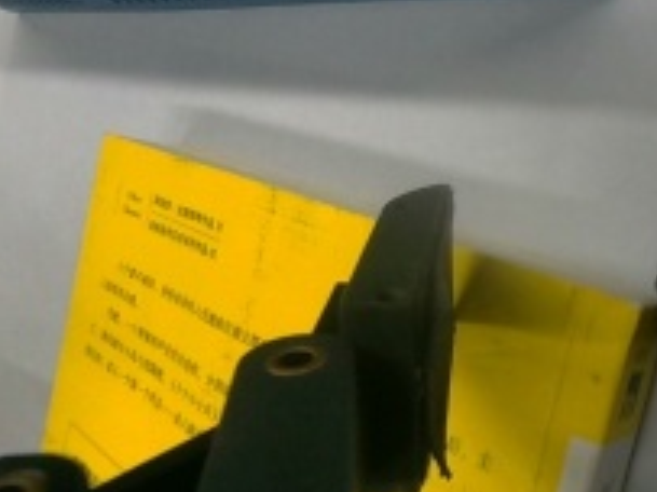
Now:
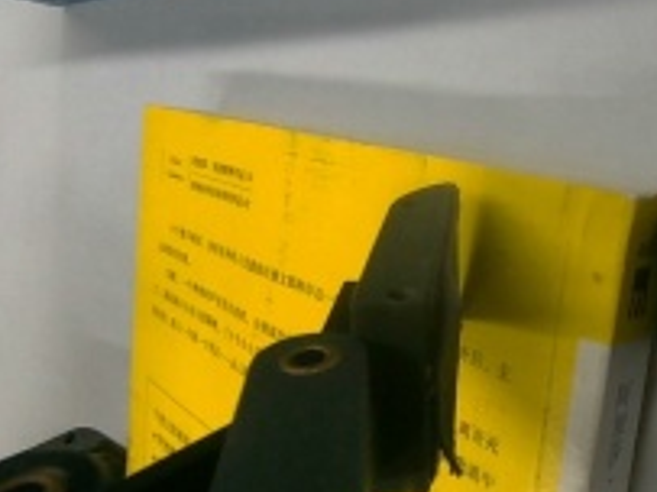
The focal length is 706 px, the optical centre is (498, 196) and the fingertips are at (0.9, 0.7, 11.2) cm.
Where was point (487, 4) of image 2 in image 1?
[480, 90]
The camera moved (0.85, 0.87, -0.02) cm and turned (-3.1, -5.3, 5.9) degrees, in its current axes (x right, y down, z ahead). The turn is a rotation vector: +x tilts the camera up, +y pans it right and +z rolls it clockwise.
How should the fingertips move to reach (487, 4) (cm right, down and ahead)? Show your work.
In image 1: (480, 90)
Lens distortion: small
Without the rotation = (480, 90) rotated by (3.1, 5.3, -5.9) degrees = (533, 50)
Disparity in x = 533 − 487 = 46 px
Pixels from centre = 533 − 498 = 35 px
Depth = (focal length × move right − pixels from centre × move ahead) / disparity = (706 × 0.85 − 35 × (-0.02)) / 46 = (600.1 − (-0.7)) / 46 = 600.8 / 46 = 13.1 cm
Right of the camera = (x − centre x) × depth / focal length = (487 − 498) × 13.1 / 706 = -0.2 cm
Down from the camera = (y − centre y) × depth / focal length = (4 − 196) × 13.1 / 706 = -3.6 cm
From the fingertips = (right, down, depth) − fingertips = (-0.2, -3.6, 13.1) − (0.9, 0.7, 11.2) = (-1.1, -4.3, 1.9) cm
Between the fingers? no
